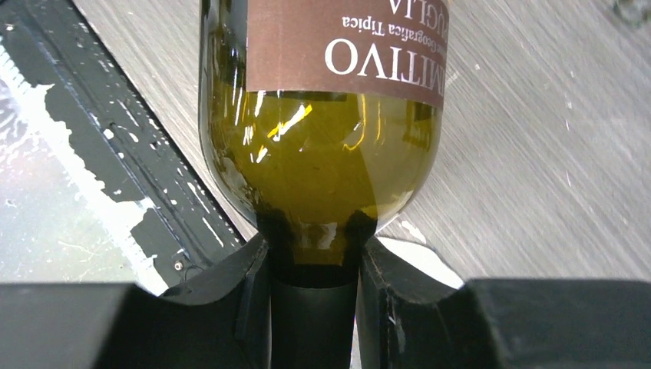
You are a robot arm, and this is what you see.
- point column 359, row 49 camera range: 81 mm
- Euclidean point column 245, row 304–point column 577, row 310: 68 mm
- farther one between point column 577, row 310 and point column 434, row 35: point column 434, row 35
